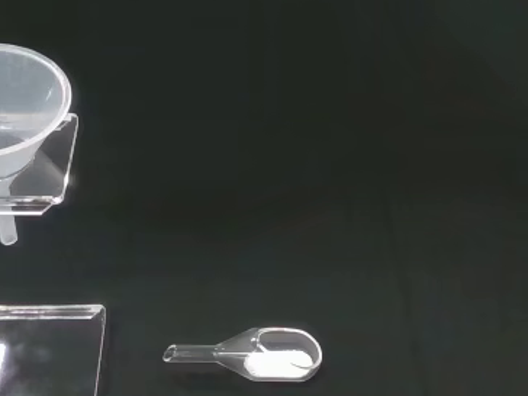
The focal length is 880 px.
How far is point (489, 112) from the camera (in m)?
0.83
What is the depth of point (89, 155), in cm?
76.6
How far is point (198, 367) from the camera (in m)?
0.60
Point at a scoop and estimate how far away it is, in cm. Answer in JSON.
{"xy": [264, 354], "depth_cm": 60.0}
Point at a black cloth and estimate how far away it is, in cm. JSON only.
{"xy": [430, 168], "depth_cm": 76.4}
